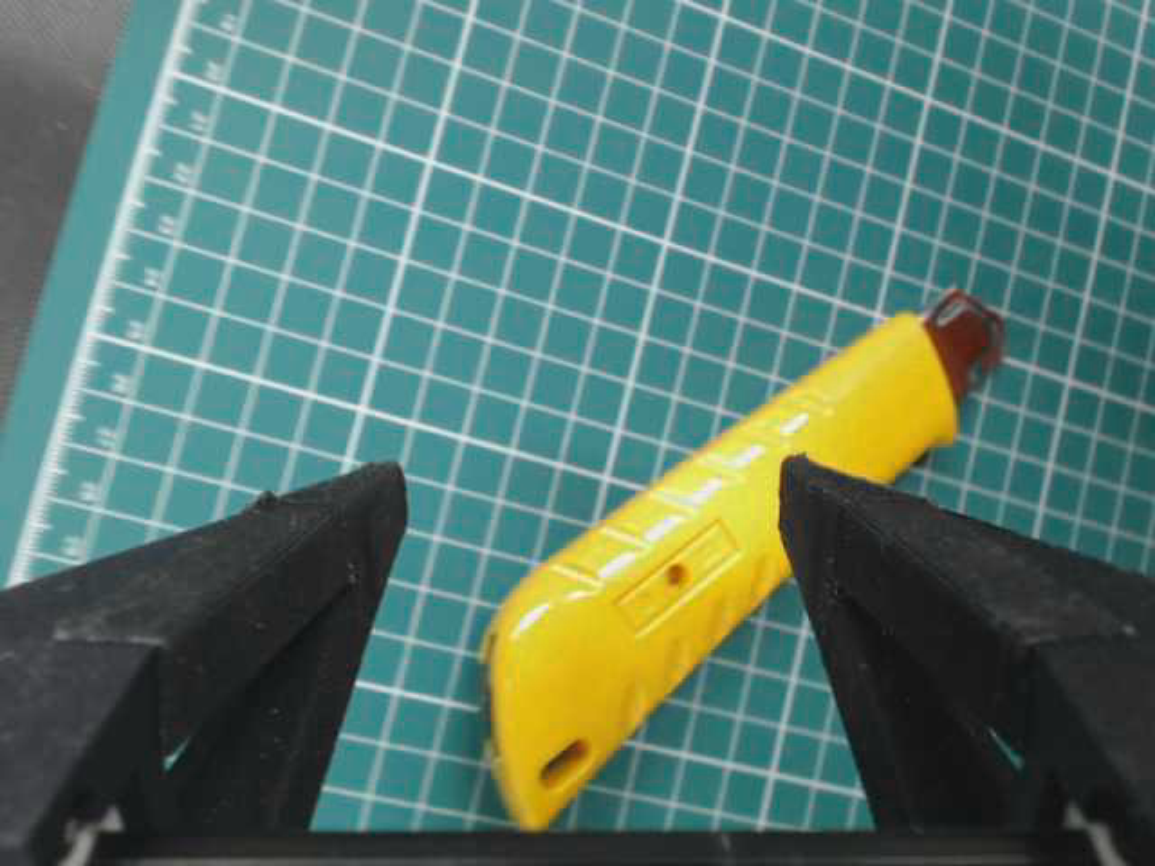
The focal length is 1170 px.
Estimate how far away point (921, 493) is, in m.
0.253
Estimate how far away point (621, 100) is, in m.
0.236
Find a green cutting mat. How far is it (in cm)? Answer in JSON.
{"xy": [452, 217], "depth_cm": 22.8}
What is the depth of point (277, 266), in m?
0.219
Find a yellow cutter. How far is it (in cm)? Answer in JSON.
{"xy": [722, 560], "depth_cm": 22.3}
